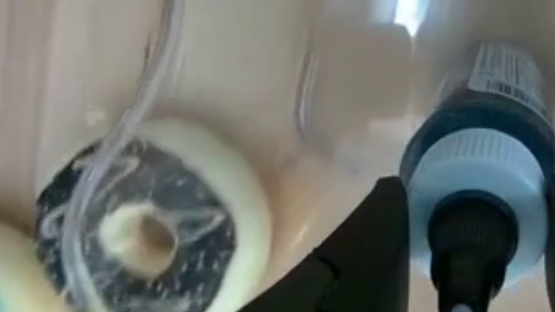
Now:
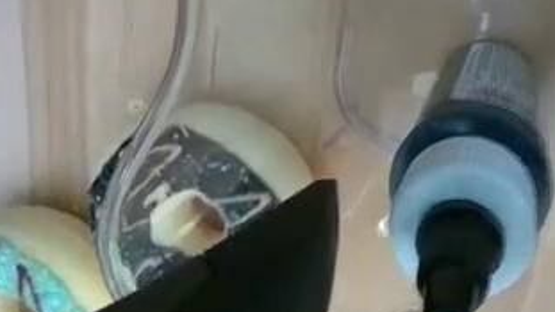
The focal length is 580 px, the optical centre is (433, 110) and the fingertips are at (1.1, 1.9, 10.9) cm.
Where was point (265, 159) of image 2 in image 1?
[221, 177]
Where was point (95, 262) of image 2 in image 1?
[36, 273]
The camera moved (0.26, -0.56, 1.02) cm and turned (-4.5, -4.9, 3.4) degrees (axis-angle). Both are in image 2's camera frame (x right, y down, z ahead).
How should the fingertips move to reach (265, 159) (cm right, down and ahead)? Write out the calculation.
In image 1: (221, 177)
Lens distortion: small
Without the rotation = (221, 177) rotated by (4.5, 4.9, -3.4) degrees = (280, 141)
Parallax in y = 141 - 159 = -18 px
Pixels from centre = 141 - 110 = 31 px
Depth = (focal length * move down - pixels from centre * move ahead) / parallax = (580 * (-0.56) - 31 * 1.02) / (-18) = (-324.8 - 31.62) / (-18) = -356.42 / (-18) = 19.8 cm
Right of the camera = (x - centre x) * depth / focal length = (265 - 433) * 19.8 / 580 = -5.7 cm
Down from the camera = (y - centre y) * depth / focal length = (159 - 110) * 19.8 / 580 = 1.7 cm
From the fingertips = (right, down, depth) - fingertips = (-5.7, 1.7, 19.8) - (1.1, 1.9, 10.9) = (-6.8, -0.2, 8.9) cm
Is that point where the fingertips would close? no
